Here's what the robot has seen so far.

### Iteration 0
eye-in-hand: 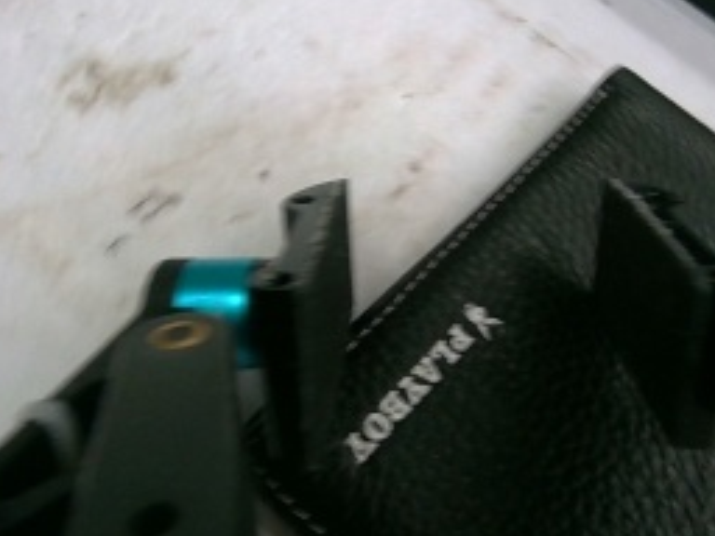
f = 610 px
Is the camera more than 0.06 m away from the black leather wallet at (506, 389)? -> Yes

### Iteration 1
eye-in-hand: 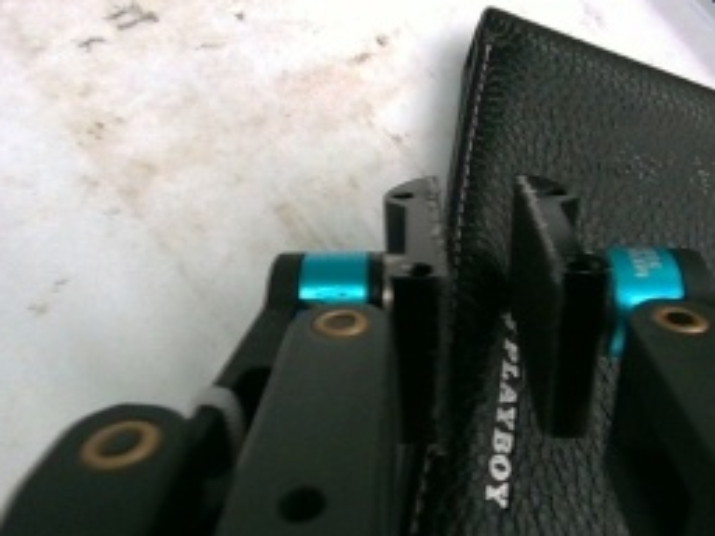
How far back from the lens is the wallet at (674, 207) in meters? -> 0.120
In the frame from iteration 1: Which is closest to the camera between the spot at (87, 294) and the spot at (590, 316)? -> spot at (590, 316)
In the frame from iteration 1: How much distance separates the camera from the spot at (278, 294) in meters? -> 0.087
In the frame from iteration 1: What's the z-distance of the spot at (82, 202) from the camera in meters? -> 0.110
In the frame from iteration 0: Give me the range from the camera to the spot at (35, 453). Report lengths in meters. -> 0.069
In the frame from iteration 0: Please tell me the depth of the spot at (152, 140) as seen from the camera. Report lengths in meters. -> 0.123
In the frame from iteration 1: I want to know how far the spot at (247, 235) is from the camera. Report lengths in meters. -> 0.114
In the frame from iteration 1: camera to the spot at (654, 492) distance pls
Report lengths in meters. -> 0.067
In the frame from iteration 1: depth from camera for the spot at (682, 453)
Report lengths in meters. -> 0.058
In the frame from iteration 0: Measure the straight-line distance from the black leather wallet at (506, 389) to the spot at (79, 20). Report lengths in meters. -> 0.116
